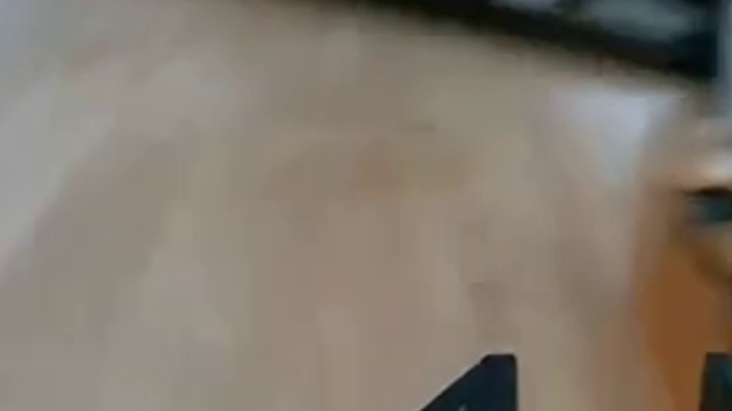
Camera-to-surface at (304, 101) range?
517 millimeters

So how far away from us is the surface at (14, 288) in this picture?
330 millimeters

which of the surface at (62, 237) and the surface at (175, 21) does the camera see from farther away
the surface at (175, 21)

Camera-to-surface at (363, 206) range?
420 millimeters

Tell me how far into the scene the surface at (419, 312) sits, measured from the camera.
354 millimeters

Work out how far the surface at (14, 288) is from the surface at (62, 237).
37 millimeters

